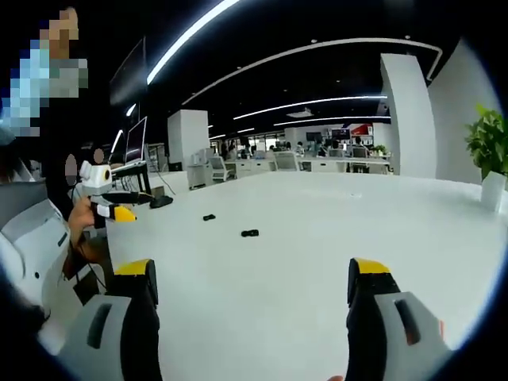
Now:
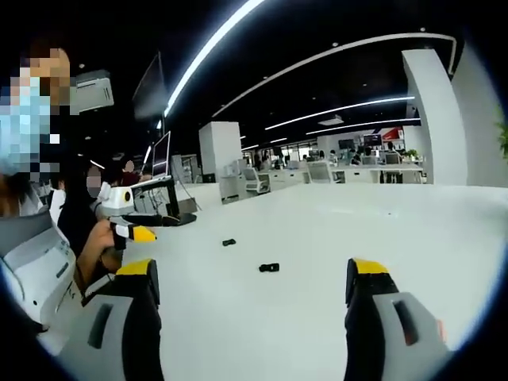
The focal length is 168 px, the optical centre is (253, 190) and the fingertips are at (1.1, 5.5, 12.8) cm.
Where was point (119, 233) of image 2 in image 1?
[100, 213]
